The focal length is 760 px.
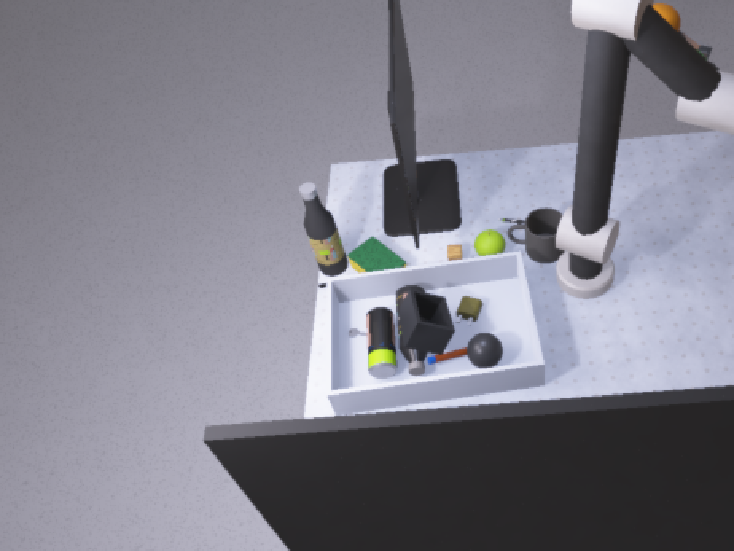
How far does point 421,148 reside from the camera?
9.280ft

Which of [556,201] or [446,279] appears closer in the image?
[446,279]

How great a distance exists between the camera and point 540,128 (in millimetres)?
2788

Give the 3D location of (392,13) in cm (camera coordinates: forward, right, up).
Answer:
(139.2, 4.7, 48.3)

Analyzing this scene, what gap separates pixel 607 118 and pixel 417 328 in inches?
18.75

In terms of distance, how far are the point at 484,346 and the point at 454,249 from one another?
27.7 cm

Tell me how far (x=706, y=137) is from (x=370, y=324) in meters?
0.898

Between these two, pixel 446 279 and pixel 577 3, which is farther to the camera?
pixel 446 279

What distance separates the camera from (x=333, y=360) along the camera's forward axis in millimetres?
1394

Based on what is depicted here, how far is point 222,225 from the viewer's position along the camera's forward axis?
9.044 feet

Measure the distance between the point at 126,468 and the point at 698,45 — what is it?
182.8 cm

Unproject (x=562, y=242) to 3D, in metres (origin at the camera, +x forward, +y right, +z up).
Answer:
(1.362, 0.361, 0.060)

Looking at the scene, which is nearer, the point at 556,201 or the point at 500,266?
the point at 500,266

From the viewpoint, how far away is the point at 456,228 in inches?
63.24

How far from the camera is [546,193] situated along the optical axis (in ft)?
5.345

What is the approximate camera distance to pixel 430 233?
1.615 meters

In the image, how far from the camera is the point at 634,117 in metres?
2.738
